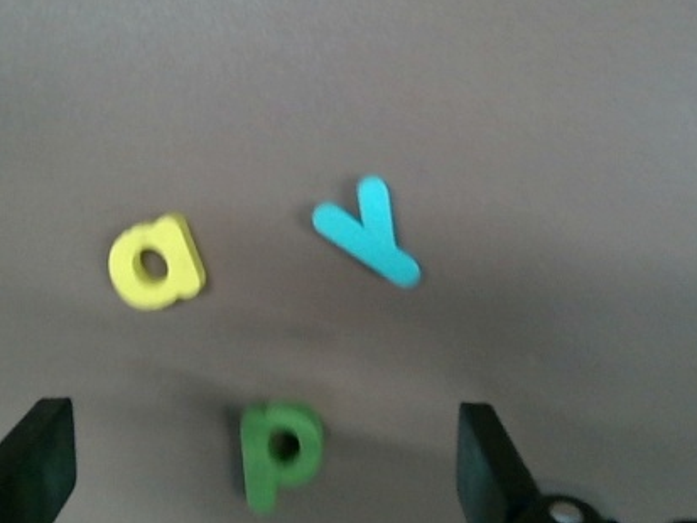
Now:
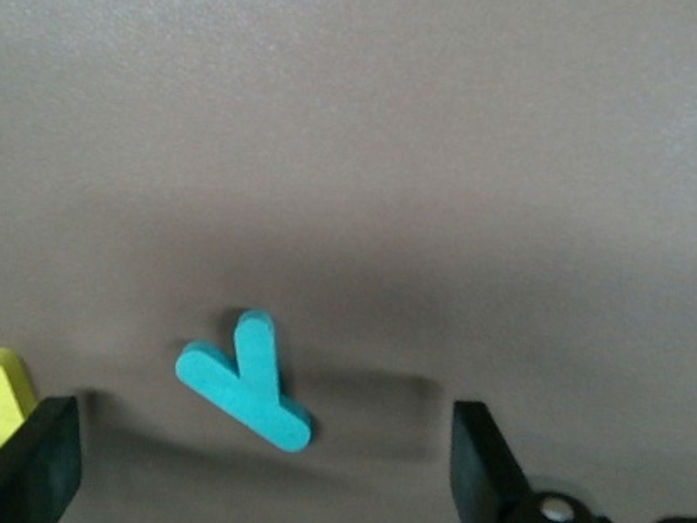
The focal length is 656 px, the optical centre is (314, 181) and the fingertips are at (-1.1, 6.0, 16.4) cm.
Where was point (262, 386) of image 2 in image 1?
[381, 232]
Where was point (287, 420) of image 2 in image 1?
[401, 259]
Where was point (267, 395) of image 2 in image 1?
[385, 240]
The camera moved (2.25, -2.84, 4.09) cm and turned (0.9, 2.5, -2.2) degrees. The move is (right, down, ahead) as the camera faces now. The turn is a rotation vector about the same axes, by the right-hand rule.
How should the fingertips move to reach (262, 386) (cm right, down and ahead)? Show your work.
Same point in image 1: (381, 232)
Lens distortion: small
With the camera's turn undone = (381, 232) rotated by (-0.9, -2.5, 2.2) degrees = (350, 244)
Disparity in y = 244 − 386 = -142 px
Pixels from centre = 244 − 181 = 63 px
Depth = (focal length × move down − pixels from centre × move ahead) / disparity = (656 × (-2.84) − 63 × 4.09) / (-142) = (-1863.04 − 257.67) / (-142) = -2120.71 / (-142) = 14.9 cm
Right of the camera = (x − centre x) × depth / focal length = (262 − 314) × 14.9 / 656 = -1.2 cm
Down from the camera = (y − centre y) × depth / focal length = (386 − 181) × 14.9 / 656 = 4.7 cm
From the fingertips = (right, down, depth) − fingertips = (-1.2, 4.7, 14.9) − (-1.1, 6.0, 16.4) = (-0.1, -1.3, -1.5) cm
Between the fingers? maybe
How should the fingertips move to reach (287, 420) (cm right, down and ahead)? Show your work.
Same point in image 1: (401, 259)
Lens distortion: small
With the camera's turn undone = (401, 259) rotated by (-0.9, -2.5, 2.2) degrees = (369, 272)
Disparity in y = 272 − 420 = -148 px
Pixels from centre = 272 − 181 = 91 px
Depth = (focal length × move down − pixels from centre × move ahead) / disparity = (656 × (-2.84) − 91 × 4.09) / (-148) = (-1863.04 − 372.19) / (-148) = -2235.23 / (-148) = 15.1 cm
Right of the camera = (x − centre x) × depth / focal length = (287 − 314) × 15.1 / 656 = -0.6 cm
Down from the camera = (y − centre y) × depth / focal length = (420 − 181) × 15.1 / 656 = 5.5 cm
From the fingertips = (right, down, depth) − fingertips = (-0.6, 5.5, 15.1) − (-1.1, 6.0, 16.4) = (0.5, -0.5, -1.3) cm
Between the fingers? yes
